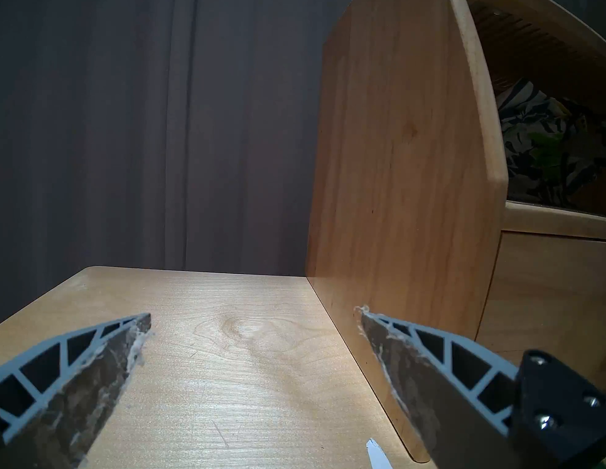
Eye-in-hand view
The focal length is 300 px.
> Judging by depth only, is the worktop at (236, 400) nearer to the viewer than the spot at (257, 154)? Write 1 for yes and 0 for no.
1
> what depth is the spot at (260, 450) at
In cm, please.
About 18.1 centimetres
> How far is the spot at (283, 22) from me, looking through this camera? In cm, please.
About 90.2 centimetres
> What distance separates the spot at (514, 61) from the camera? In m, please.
About 0.307 metres
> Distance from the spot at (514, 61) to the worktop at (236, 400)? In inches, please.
About 17.6 inches
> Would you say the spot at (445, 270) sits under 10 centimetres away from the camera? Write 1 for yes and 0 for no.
0
